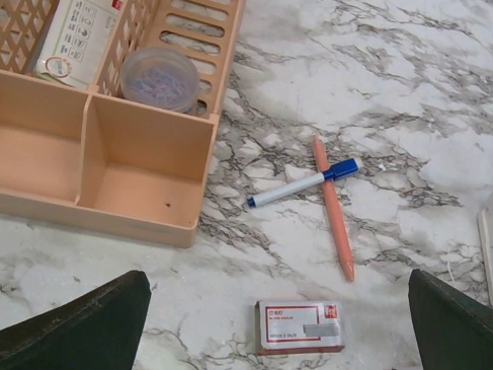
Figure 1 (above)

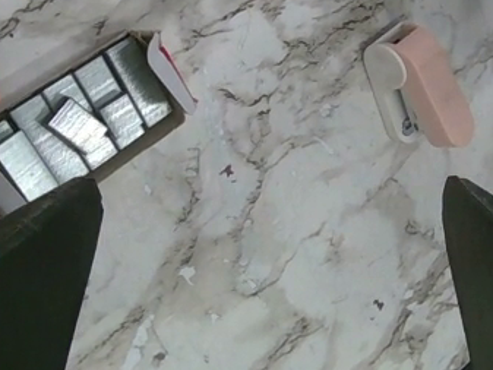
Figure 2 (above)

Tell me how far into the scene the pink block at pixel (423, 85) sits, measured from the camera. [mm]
It's 304 mm away.

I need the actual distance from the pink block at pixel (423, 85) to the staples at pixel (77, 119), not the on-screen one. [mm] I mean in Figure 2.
Approximately 161 mm.

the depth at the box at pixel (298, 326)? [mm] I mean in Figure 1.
It's about 337 mm away.

